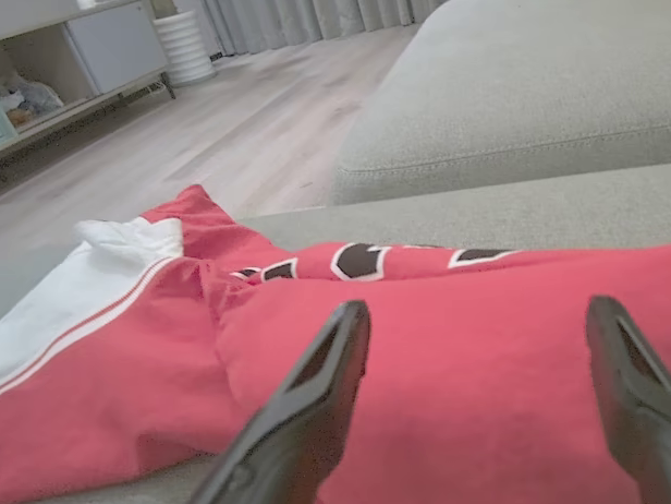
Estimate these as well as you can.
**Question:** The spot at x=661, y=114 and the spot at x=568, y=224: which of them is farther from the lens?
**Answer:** the spot at x=661, y=114

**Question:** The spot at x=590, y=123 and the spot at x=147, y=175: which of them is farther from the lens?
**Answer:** the spot at x=147, y=175

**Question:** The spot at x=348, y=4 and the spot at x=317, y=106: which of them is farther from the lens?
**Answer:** the spot at x=348, y=4

